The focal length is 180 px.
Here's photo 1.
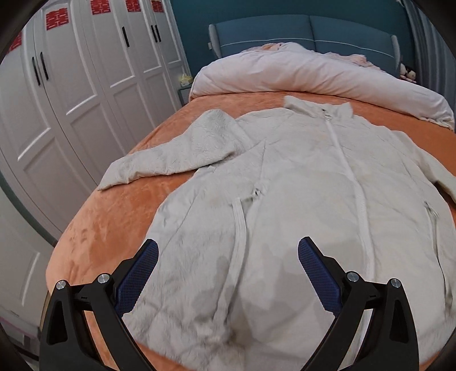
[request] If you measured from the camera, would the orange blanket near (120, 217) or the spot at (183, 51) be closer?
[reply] The orange blanket near (120, 217)
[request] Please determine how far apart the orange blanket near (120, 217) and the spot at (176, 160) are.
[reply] Approx. 179mm
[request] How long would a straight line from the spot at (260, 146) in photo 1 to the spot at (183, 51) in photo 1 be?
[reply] Approx. 2016mm
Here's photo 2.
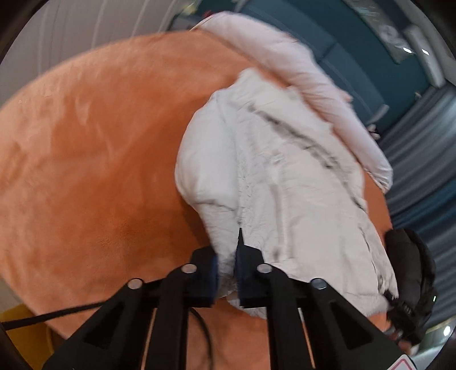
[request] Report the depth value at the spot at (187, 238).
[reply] Approx. 167mm
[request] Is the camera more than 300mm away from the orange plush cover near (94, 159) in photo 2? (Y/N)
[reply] N
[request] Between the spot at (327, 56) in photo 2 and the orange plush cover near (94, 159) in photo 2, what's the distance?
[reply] Approx. 1950mm
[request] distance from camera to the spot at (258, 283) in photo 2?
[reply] Approx. 73mm
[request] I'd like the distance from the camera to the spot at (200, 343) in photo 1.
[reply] Approx. 120mm
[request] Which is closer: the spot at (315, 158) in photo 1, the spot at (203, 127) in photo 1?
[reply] The spot at (315, 158) in photo 1
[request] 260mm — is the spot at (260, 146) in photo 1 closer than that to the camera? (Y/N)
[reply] N
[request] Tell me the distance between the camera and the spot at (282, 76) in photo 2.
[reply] Approx. 759mm
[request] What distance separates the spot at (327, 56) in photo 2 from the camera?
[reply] Approx. 1129mm
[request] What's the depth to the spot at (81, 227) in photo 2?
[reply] Approx. 112mm
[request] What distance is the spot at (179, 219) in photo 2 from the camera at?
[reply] Approx. 172mm
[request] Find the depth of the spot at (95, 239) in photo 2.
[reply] Approx. 116mm
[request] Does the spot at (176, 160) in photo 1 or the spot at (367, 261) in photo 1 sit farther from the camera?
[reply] The spot at (176, 160) in photo 1
